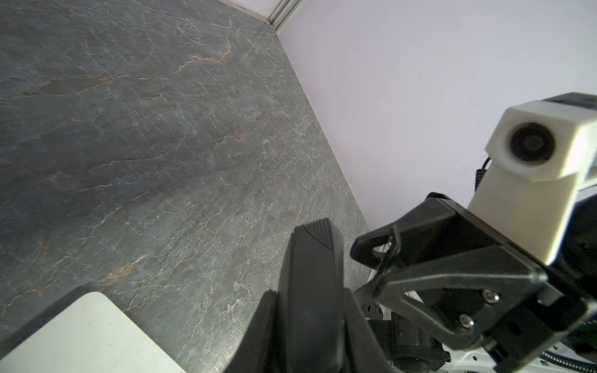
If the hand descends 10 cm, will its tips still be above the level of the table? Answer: yes
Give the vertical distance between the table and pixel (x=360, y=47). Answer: 17 cm
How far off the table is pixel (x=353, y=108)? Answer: 9 cm
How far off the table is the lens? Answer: 27 cm
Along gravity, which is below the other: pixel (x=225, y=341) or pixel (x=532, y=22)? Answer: pixel (x=225, y=341)
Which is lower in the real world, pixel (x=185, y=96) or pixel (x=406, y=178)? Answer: pixel (x=185, y=96)
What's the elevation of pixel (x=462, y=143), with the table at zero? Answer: 28 cm
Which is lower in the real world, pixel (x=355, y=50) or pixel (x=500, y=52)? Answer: pixel (x=355, y=50)
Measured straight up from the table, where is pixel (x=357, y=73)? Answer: 14 cm
